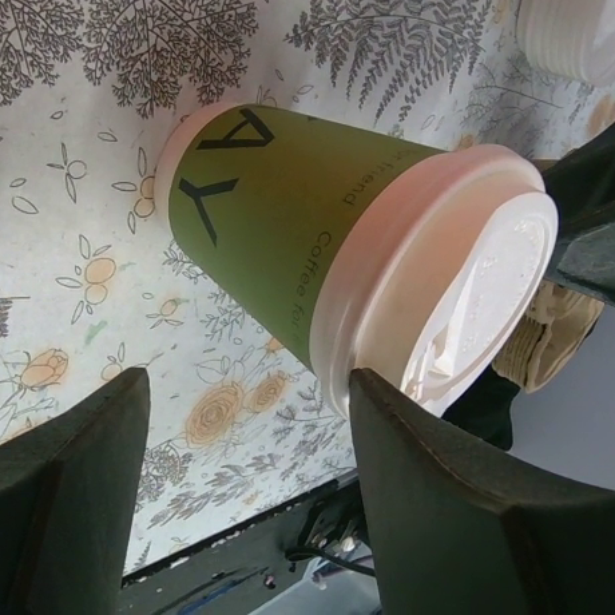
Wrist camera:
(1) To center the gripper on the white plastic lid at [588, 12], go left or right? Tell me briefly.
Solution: From what I can see, right.
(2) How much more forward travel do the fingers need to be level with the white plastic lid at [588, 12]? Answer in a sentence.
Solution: It's 23 centimetres.
